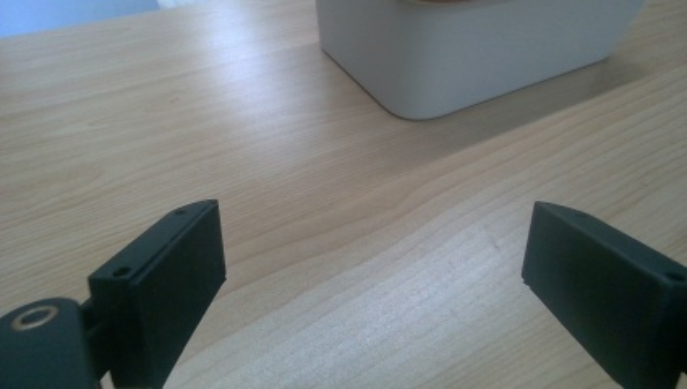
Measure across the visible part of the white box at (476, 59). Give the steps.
True size ≈ 23.7 cm
Opposite edges: (334, 59), (601, 59)
Size in pixels = 601 − 334 = 267 px
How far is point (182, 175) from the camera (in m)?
0.221
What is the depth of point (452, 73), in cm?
23.0
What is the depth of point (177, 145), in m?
0.241
